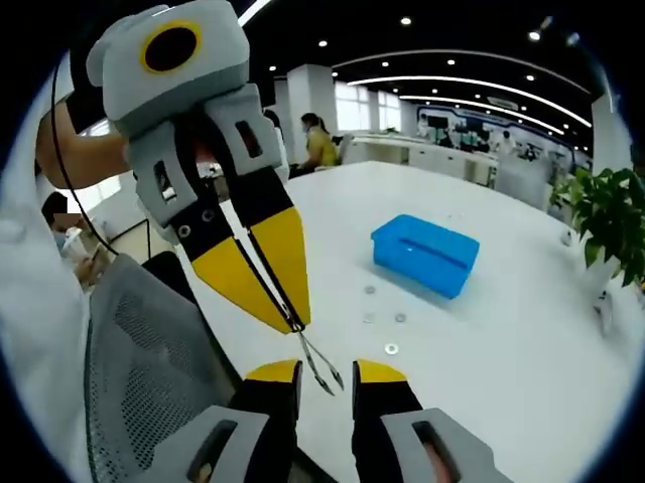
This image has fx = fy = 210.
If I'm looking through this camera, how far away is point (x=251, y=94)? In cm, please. 8.2 cm
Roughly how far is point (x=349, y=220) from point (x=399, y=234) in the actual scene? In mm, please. 141 mm
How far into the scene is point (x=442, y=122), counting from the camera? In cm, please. 376.6 cm
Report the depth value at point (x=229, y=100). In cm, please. 7.8 cm
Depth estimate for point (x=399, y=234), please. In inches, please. 15.9 in
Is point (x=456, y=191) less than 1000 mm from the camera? Yes
